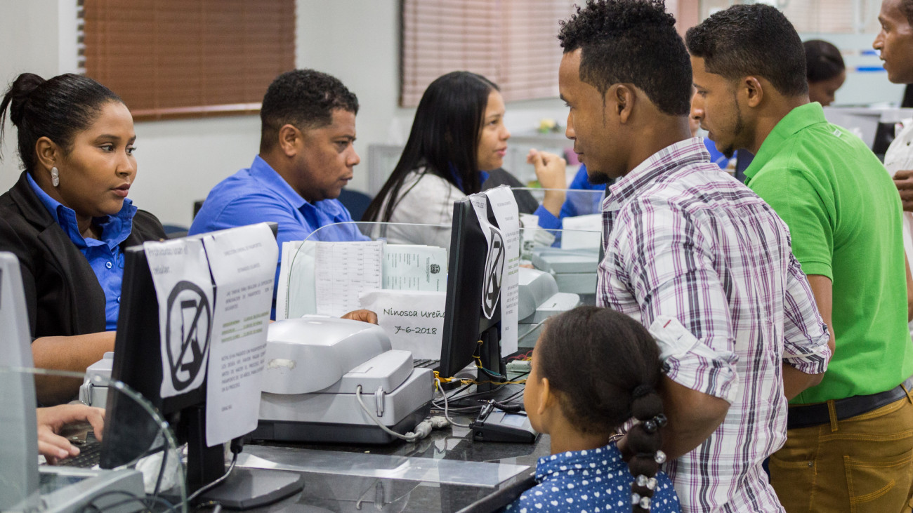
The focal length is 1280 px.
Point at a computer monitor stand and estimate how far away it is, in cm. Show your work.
Pixel: (237, 481)
Edges: (188, 450), (279, 500)
Span in pixels = √((279 − 188)² + (500 − 450)²) = 104 px
Real span ≈ 13.5 cm
Depth = focal length × real span ÷ span in pixels = 1280 × 13.5 ÷ 104 = 166.2 cm
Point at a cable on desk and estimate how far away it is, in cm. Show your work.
Pixel: (407, 436)
Edges: (355, 397), (426, 436)
Span in pixels = √((426 − 355)² + (436 − 397)²) = 81 px
Real span ≈ 12.1 cm
Depth = focal length × real span ÷ span in pixels = 1280 × 12.1 ÷ 81 = 191.2 cm
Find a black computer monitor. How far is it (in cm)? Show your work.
Pixel: (149, 384)
Edges: (124, 252), (222, 504)
Span in pixels = √((222 − 124)² + (504 − 252)²) = 270 px
Real span ≈ 33.1 cm
Depth = focal length × real span ÷ span in pixels = 1280 × 33.1 ÷ 270 = 156.9 cm
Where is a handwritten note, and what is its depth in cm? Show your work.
Pixel: (410, 319)
Edges: (366, 292), (440, 342)
Span in pixels = √((440 − 366)² + (342 − 292)²) = 89 px
Real span ≈ 15.6 cm
Depth = focal length × real span ÷ span in pixels = 1280 × 15.6 ÷ 89 = 224.4 cm
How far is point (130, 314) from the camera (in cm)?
155.5
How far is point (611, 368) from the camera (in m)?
1.610
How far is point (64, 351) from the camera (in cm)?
208.3
